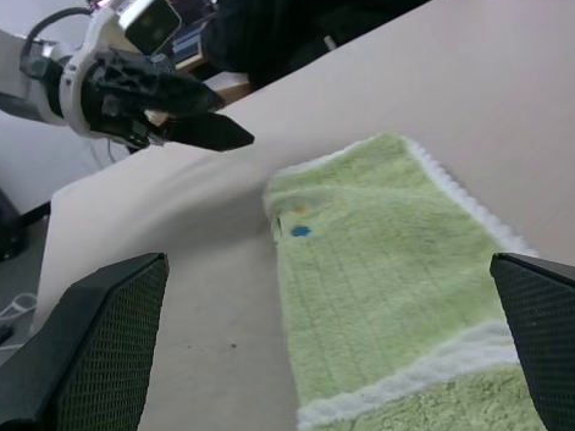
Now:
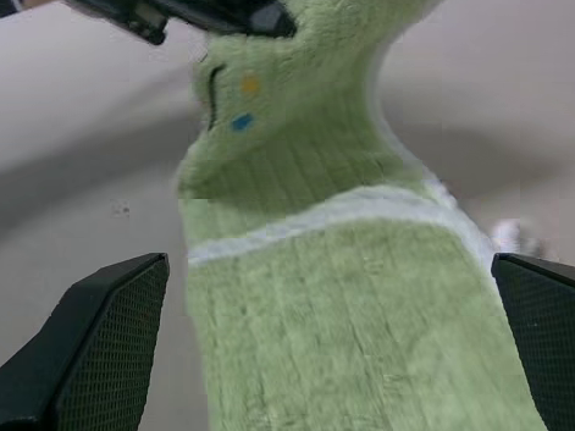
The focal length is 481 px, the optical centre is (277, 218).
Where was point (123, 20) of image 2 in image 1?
moved
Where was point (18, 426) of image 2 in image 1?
on the gripper
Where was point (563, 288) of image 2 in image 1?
on the gripper
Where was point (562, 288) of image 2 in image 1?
on the gripper
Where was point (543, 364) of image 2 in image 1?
on the gripper
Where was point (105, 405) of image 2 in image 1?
on the gripper
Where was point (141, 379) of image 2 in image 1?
on the gripper
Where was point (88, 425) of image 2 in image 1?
on the gripper
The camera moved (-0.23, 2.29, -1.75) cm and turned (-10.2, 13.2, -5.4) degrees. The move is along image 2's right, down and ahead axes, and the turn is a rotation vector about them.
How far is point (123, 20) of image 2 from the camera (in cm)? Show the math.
In image 1: it moved, so can't triangulate
Depth by eye ≈ 21.4 cm
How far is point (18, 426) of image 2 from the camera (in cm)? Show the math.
In image 1: it moves with the camera, so can't triangulate
Depth by eye ≈ 5.5 cm
